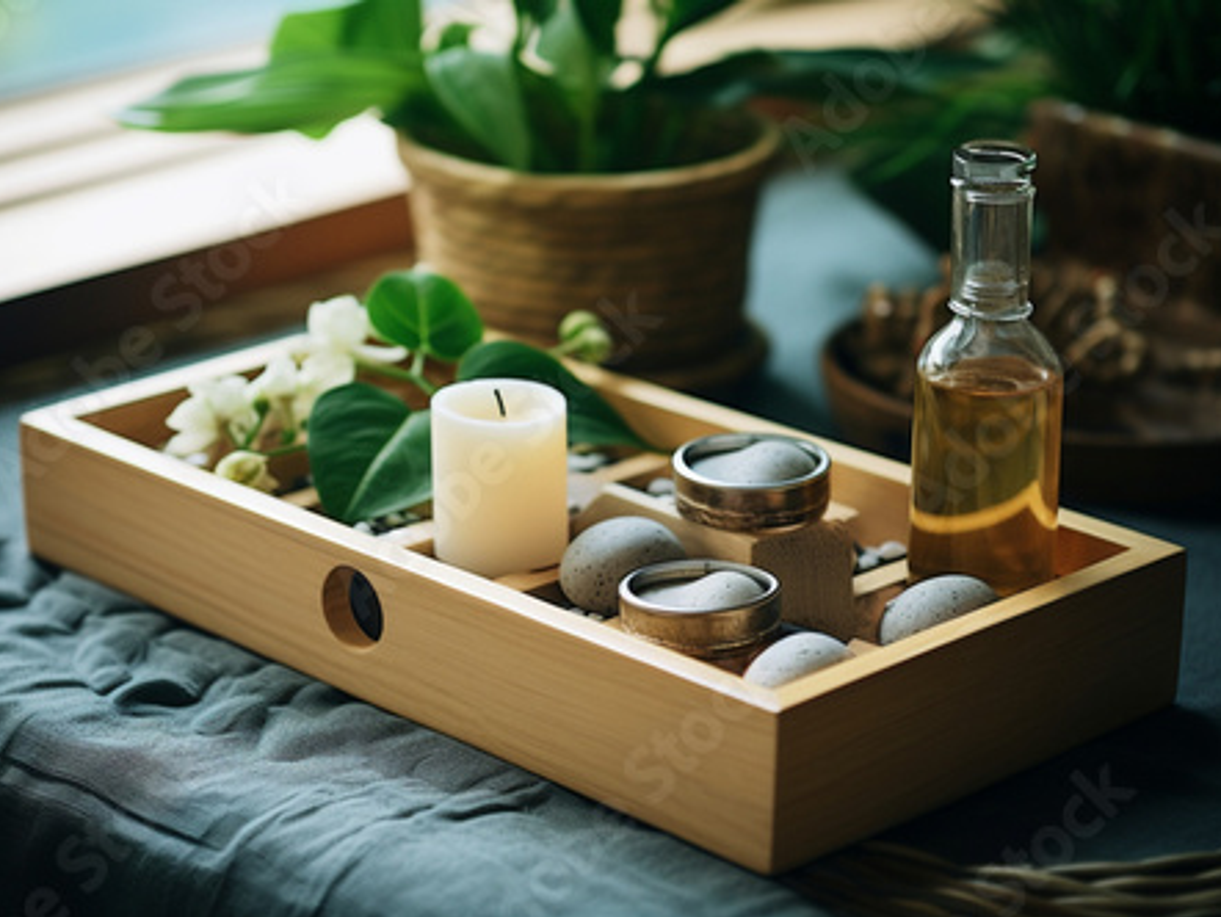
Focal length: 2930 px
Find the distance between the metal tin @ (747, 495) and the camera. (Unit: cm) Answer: Roughly 103.7 cm
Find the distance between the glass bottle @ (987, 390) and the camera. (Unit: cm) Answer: Roughly 102.1 cm
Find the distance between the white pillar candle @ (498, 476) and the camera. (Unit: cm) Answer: Roughly 105.8 cm
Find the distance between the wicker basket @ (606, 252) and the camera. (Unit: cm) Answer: Roughly 128.4 cm
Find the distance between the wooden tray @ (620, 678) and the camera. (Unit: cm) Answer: Roughly 95.8 cm
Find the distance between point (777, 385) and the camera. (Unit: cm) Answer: Roughly 136.8 cm
